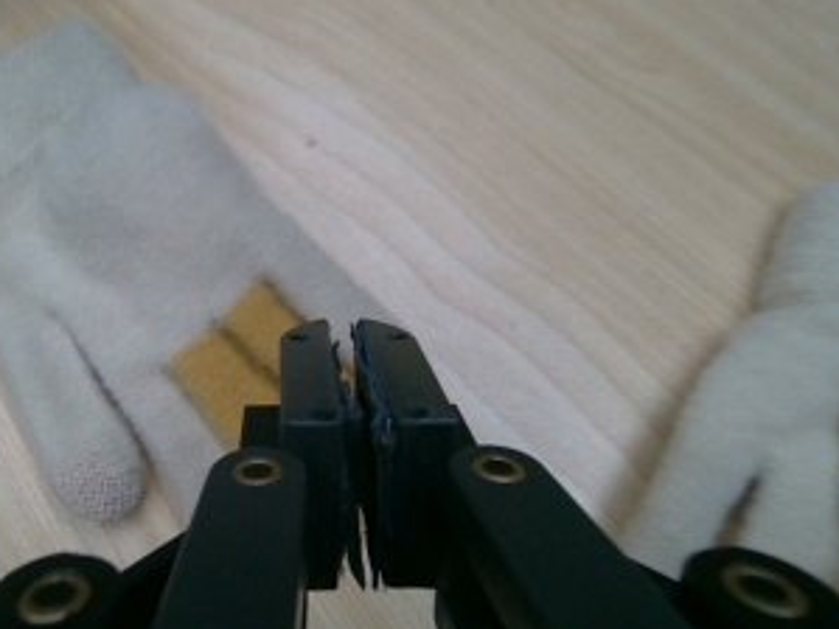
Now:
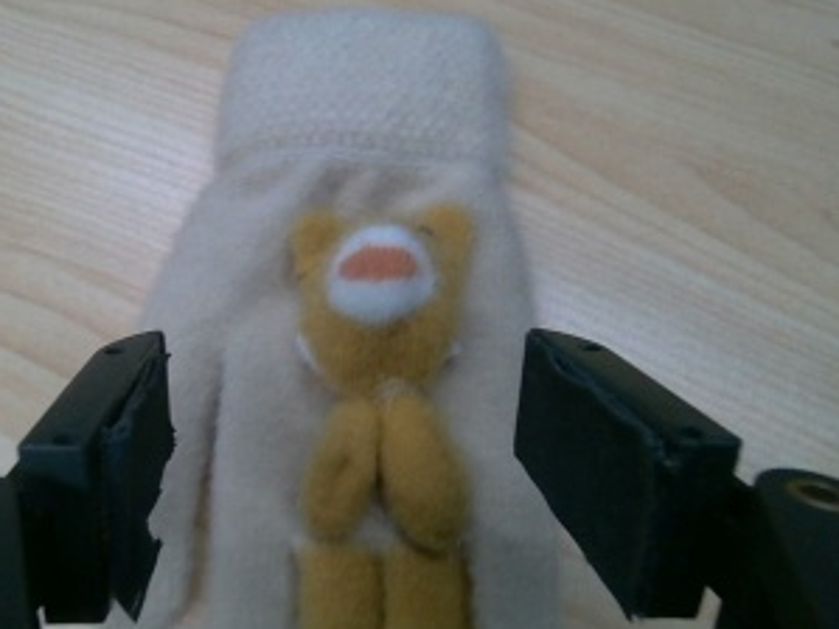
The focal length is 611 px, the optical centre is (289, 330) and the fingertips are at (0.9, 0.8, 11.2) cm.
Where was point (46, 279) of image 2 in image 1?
[572, 315]
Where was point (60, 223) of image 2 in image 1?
[590, 272]
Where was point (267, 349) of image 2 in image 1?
[814, 475]
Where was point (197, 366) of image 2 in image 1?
[743, 461]
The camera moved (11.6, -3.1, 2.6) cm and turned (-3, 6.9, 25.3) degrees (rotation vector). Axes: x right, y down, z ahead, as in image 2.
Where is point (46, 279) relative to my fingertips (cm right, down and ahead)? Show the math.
In image 1: (572, 315)
Lens distortion: small
Without the rotation = (572, 315) rotated by (3, -6.9, -25.3) degrees = (452, 186)
Parallax in x = 452 - 46 = 406 px
Pixels from centre = 452 - 289 = 163 px
Depth = (focal length × move right - pixels from centre × move ahead) / parallax = (611 × 11.6 - 163 × 2.6) / 406 = (7087.6 - 423.8) / 406 = 6663.8 / 406 = 16.4 cm
Right of the camera = (x - centre x) × depth / focal length = (46 - 289) × 16.4 / 611 = -6.5 cm
Down from the camera = (y - centre y) × depth / focal length = (279 - 330) × 16.4 / 611 = -1.4 cm
Offset = (right, down, depth) - fingertips = (-6.5, -1.4, 16.4) - (0.9, 0.8, 11.2) = (-7.4, -2.2, 5.2) cm
Between the fingers? no
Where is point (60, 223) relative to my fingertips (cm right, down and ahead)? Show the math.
In image 1: (590, 272)
Lens distortion: small
Without the rotation = (590, 272) rotated by (3, -6.9, -25.3) degrees = (451, 140)
Parallax in x = 451 - 60 = 391 px
Pixels from centre = 451 - 289 = 162 px
Depth = (focal length × move right - pixels from centre × move ahead) / parallax = (611 × 11.6 - 162 × 2.6) / 391 = (7087.6 - 421.2) / 391 = 6666.4 / 391 = 17.0 cm
Right of the camera = (x - centre x) × depth / focal length = (60 - 289) × 17.0 / 611 = -6.4 cm
Down from the camera = (y - centre y) × depth / focal length = (223 - 330) × 17.0 / 611 = -3.0 cm
Offset = (right, down, depth) - fingertips = (-6.4, -3.0, 17.0) - (0.9, 0.8, 11.2) = (-7.3, -3.8, 5.8) cm
Between the fingers? no
